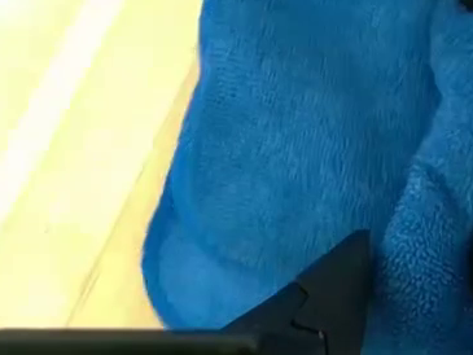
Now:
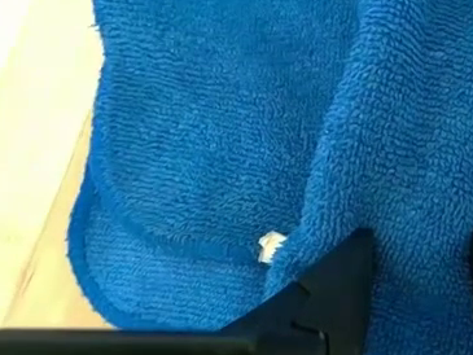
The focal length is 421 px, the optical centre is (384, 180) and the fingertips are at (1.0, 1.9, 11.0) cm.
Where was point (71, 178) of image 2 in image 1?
[149, 184]
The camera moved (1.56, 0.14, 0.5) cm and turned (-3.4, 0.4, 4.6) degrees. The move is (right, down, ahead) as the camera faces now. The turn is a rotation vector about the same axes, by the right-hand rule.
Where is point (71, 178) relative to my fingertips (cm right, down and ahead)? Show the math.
Match in image 1: (149, 184)
Lens distortion: small
Corrected for the turn = (149, 184) rotated by (3.4, -0.4, -4.6) degrees = (145, 178)
Parallax in x = 145 - 71 = 74 px
Pixels from centre = 145 - 384 = -239 px
Depth = (focal length × move right - pixels from centre × move ahead) / parallax = (421 × 1.56 - (-239) × 0.5) / 74 = (656.76 - (-119.5)) / 74 = 776.26 / 74 = 10.5 cm
Right of the camera = (x - centre x) × depth / focal length = (71 - 384) × 10.5 / 421 = -7.8 cm
Down from the camera = (y - centre y) × depth / focal length = (178 - 180) × 10.5 / 421 = 0.0 cm
Offset = (right, down, depth) - fingertips = (-7.8, 0.0, 10.5) - (1.0, 1.9, 11.0) = (-8.8, -1.9, -0.5) cm
Between the fingers? no
